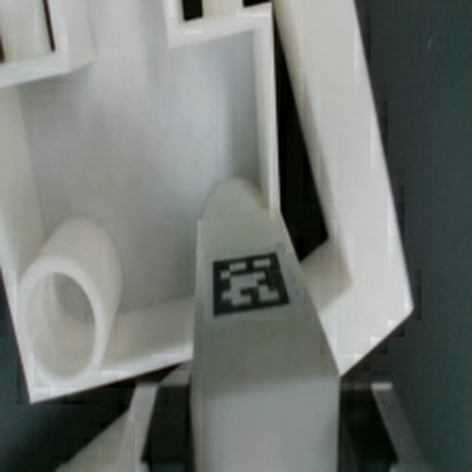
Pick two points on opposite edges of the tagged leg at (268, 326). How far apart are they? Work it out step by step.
Physical size ≈ 3.1 cm
Edges: (197, 326), (321, 326)
Size in the image = 321 − 197 = 124 px
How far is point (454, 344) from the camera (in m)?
0.18
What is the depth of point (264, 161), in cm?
12.9
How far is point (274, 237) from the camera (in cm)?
11.1
